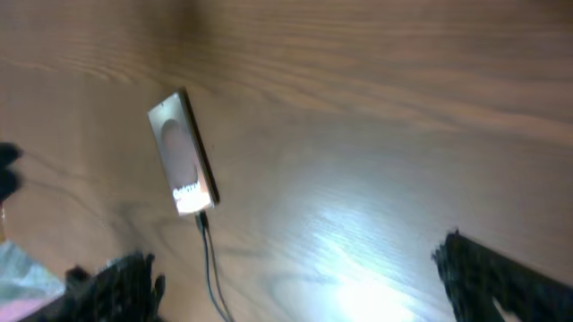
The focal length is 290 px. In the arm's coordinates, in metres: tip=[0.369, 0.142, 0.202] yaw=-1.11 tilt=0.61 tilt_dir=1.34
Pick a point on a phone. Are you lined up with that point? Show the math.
Phone: at (172, 119)
Going straight down, the gripper lands at: (388, 185)
Offset right in the picture ≈ -0.286 m
Offset up in the picture ≈ 0.073 m
Picture right, in the arm's axes = (cos(yaw), sin(yaw)) = (cos(-1.11), sin(-1.11)) = (0.445, -0.896)
Picture up, in the arm's axes = (-sin(yaw), cos(yaw)) = (0.896, 0.445)
Move = offset right * picture right + offset up * picture up = -0.286 * (0.445, -0.896) + 0.073 * (0.896, 0.445) = (-0.062, 0.289) m
New position = tip + move = (0.369, 0.142) + (-0.062, 0.289) = (0.307, 0.431) m
Distance to move = sqrt((-0.062)^2 + 0.289^2) = 0.296 m
Lined up (within 0.02 m)? 0.296 >= 0.02, so no
